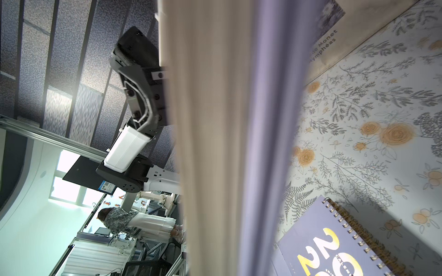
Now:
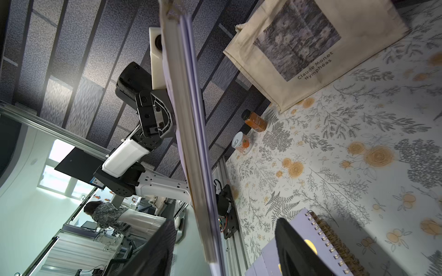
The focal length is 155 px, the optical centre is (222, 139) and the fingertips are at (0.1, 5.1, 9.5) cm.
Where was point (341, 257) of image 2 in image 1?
[367, 244]
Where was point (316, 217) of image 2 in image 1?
[334, 204]
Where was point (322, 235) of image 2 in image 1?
[343, 222]
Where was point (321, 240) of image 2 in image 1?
[342, 227]
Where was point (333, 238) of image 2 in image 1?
[355, 224]
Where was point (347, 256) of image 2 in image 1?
[371, 242]
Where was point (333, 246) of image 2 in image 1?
[356, 233]
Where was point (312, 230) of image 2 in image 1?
[331, 218]
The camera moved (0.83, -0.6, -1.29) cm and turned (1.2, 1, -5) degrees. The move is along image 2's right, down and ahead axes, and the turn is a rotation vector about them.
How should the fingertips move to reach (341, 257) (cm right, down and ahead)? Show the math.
Same point in image 1: (367, 244)
Lens distortion: small, but non-square pixels can throw off triangulation
Estimated depth ≈ 22.4 cm
Right of the camera ≈ 17.2 cm
Down from the camera ≈ 16.1 cm
Offset = (right, down, depth) - fingertips = (17.2, 16.1, 22.4) - (0.1, 5.1, 9.5) = (17.1, 11.0, 12.9) cm
Between the fingers? no
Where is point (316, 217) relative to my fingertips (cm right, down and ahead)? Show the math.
Same point in image 1: (334, 204)
Lens distortion: small
With the camera's turn undone = (334, 204) rotated by (-1.2, -1, 5) degrees = (325, 216)
Shift in x = 325 - 316 = 9 px, too small to triangulate
Estimated depth ≈ 27.8 cm
Right of the camera ≈ 16.8 cm
Down from the camera ≈ 13.2 cm
Offset = (right, down, depth) - fingertips = (16.8, 13.2, 27.8) - (0.1, 5.1, 9.5) = (16.7, 8.1, 18.3) cm
Between the fingers? no
